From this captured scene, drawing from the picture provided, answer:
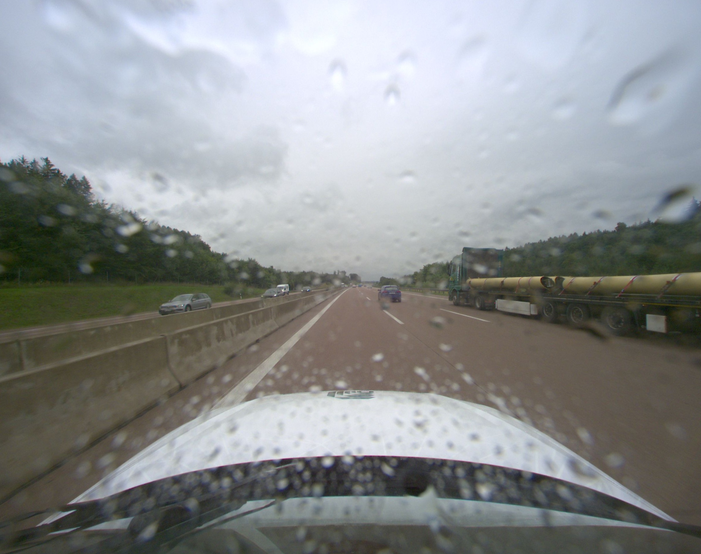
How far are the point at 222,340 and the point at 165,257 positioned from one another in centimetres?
5425

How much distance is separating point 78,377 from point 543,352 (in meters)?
7.68

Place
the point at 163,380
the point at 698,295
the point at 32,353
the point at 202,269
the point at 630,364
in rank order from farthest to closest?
the point at 202,269 > the point at 698,295 > the point at 630,364 > the point at 32,353 > the point at 163,380

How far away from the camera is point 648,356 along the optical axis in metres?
5.77

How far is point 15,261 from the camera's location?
29.1 metres

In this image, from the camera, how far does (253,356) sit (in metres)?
6.15

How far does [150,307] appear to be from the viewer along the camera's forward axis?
34.7 meters

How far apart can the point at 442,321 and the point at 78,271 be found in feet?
139

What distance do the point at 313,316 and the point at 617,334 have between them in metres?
11.2

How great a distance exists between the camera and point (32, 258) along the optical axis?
1176 inches

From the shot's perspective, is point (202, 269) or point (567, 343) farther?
point (202, 269)

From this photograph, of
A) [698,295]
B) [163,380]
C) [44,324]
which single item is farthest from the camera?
[44,324]

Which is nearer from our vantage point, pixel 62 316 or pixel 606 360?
pixel 606 360

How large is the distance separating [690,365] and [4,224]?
48.7m

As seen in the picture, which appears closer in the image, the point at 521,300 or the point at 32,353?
the point at 32,353

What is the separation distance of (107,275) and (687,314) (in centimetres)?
5290

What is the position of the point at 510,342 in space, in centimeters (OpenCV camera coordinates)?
(412, 167, 737)

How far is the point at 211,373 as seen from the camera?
4950 mm

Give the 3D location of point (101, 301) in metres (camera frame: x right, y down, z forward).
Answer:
(-26.97, 2.60, 30.41)

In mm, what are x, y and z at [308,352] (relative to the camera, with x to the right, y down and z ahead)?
(-963, 1717, 6507)

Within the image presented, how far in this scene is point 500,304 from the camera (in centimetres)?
1449

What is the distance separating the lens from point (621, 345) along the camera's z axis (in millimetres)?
6836

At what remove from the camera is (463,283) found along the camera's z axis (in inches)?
729
